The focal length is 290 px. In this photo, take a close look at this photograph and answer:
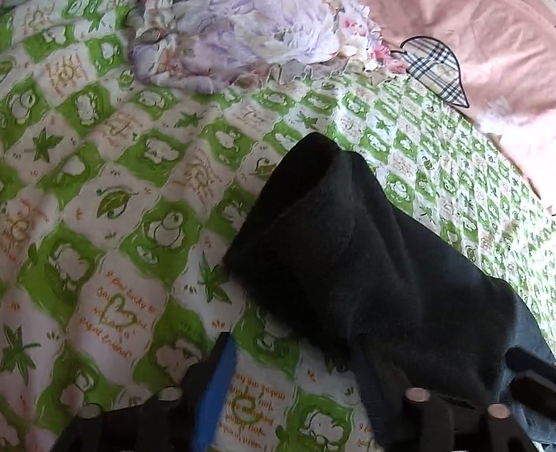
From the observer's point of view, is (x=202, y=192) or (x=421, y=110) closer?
(x=202, y=192)

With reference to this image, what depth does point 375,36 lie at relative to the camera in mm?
452

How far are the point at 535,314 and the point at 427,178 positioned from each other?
0.29 meters

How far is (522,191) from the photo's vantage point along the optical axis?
0.45m

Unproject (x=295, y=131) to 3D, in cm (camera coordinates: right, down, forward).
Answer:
(1.5, -8.8, 25.6)

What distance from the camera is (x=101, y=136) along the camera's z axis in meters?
0.16

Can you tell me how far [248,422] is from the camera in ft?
0.36

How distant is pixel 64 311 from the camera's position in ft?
0.34

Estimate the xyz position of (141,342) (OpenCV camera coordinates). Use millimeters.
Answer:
(-64, 51, 113)

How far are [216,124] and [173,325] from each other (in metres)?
0.15

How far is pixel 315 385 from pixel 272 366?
0.088 feet

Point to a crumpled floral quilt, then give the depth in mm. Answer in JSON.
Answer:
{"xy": [253, 28], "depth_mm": 243}

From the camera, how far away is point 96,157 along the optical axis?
15.3cm

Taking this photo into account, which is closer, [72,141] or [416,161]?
[72,141]

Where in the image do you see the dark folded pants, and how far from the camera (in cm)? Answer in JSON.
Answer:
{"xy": [369, 269], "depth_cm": 13.7}

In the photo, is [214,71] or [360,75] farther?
[360,75]

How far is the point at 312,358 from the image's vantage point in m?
0.14

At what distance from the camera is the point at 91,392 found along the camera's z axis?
88mm

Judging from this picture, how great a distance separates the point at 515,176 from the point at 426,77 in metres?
0.29

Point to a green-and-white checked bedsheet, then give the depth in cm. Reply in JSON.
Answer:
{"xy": [68, 195], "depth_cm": 13.2}
